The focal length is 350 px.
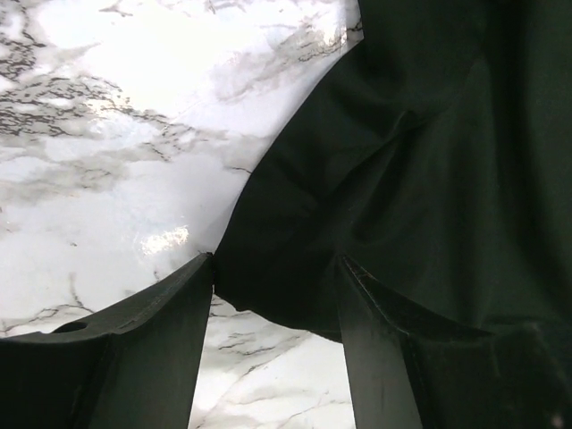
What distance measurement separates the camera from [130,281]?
0.17 meters

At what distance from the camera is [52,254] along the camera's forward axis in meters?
0.16

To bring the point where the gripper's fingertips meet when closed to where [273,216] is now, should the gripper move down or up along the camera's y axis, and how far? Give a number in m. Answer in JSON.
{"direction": "up", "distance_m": 0.020}

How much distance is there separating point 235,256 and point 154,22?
101 millimetres

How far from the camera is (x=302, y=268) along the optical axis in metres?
0.16

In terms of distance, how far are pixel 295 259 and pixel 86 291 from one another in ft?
0.34

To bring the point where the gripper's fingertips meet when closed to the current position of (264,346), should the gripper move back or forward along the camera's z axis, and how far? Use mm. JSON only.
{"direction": "forward", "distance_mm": 41}

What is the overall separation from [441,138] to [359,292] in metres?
0.09

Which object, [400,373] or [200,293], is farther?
[200,293]

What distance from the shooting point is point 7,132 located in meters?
0.14

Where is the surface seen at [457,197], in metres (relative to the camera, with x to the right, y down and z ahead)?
(0.080, -0.010, 0.164)

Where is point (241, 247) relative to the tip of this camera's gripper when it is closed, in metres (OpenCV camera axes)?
(-0.015, -0.006, 0.013)

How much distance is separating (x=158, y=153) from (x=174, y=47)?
0.04 metres

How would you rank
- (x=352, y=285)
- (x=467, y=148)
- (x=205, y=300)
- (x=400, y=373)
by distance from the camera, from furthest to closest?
(x=467, y=148)
(x=205, y=300)
(x=352, y=285)
(x=400, y=373)

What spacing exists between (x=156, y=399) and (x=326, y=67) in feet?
0.43

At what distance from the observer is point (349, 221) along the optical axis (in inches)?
6.18

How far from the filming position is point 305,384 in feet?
0.66

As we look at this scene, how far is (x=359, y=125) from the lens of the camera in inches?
5.64

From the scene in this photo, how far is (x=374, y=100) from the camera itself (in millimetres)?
137

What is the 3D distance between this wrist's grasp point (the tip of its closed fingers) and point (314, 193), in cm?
3.5

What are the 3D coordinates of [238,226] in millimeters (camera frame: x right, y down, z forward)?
(-23, 4, 161)

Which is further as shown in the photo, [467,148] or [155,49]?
[467,148]

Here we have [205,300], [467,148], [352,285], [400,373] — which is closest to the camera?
[400,373]

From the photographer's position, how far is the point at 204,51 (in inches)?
5.39

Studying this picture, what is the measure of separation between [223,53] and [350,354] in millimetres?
121

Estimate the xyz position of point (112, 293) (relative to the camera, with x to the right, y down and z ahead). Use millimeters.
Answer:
(-86, 37, 170)

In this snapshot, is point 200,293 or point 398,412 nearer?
point 398,412
